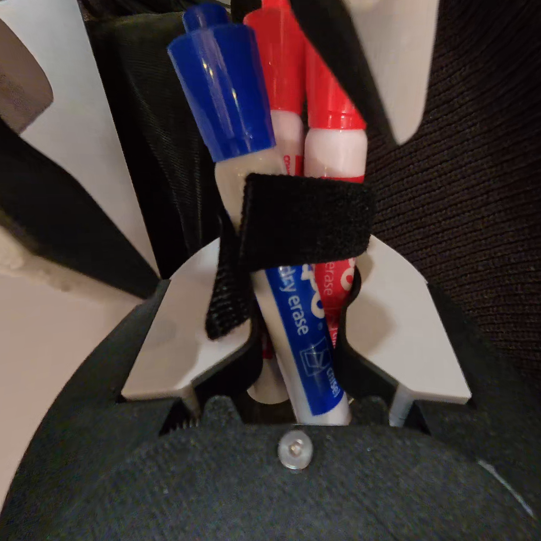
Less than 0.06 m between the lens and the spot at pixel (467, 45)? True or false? False
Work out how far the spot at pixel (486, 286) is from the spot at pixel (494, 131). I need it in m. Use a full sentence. Going straight from the spot at pixel (486, 286) to the spot at pixel (494, 131) covers 0.080 m.
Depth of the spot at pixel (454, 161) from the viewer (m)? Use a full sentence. From the viewpoint of this photo, the spot at pixel (454, 161) is 0.139 m away.
